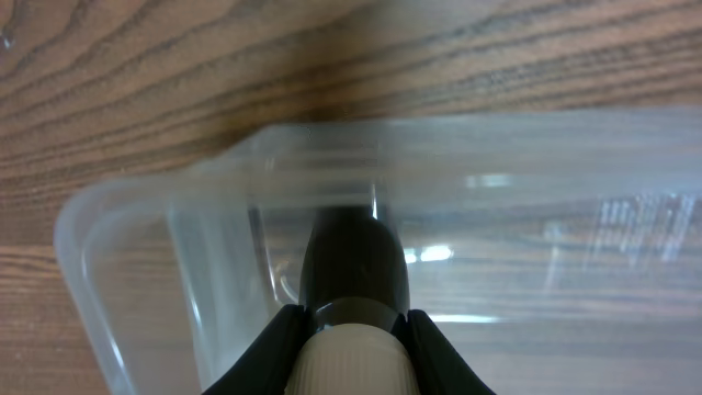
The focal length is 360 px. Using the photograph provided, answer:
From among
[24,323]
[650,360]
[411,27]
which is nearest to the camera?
[411,27]

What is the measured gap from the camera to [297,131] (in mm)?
165

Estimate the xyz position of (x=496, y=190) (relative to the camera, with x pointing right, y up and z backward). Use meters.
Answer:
(0.069, 0.004, -0.170)

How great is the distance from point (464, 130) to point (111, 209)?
18.5 cm

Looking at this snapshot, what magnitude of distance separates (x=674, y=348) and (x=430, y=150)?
0.18 meters

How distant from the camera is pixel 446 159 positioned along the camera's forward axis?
166mm

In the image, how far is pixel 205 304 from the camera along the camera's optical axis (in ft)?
0.68

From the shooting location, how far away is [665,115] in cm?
15.1

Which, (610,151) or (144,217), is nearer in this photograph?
(610,151)

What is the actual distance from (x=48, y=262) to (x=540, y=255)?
275 millimetres

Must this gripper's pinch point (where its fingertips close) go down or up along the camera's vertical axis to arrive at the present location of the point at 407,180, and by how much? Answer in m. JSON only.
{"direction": "up", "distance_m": 0.042}

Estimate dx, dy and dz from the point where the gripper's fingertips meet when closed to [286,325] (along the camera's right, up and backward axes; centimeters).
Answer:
(-1.4, 0.5, 1.5)

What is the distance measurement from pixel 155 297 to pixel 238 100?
0.435 ft

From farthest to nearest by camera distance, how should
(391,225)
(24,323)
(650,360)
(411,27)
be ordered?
(24,323) → (650,360) → (391,225) → (411,27)

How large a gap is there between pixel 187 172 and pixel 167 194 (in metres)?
0.02

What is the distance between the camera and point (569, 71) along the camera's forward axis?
0.15m

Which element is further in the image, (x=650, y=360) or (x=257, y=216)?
(x=650, y=360)

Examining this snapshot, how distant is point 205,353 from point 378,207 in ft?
0.49

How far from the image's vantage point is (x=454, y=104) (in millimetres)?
156

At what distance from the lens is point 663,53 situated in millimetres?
142

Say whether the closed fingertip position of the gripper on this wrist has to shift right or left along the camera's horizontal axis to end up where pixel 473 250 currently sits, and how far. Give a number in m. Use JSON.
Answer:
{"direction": "right", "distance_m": 0.063}

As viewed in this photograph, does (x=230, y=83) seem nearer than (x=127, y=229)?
Yes

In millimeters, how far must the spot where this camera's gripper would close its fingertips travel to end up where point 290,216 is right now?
94

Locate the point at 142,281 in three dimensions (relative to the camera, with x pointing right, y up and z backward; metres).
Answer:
(-0.123, -0.048, -0.207)

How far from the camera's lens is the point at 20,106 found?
0.557 feet

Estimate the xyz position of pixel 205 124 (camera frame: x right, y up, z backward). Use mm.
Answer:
(-69, 35, -167)

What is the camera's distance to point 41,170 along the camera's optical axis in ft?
0.60
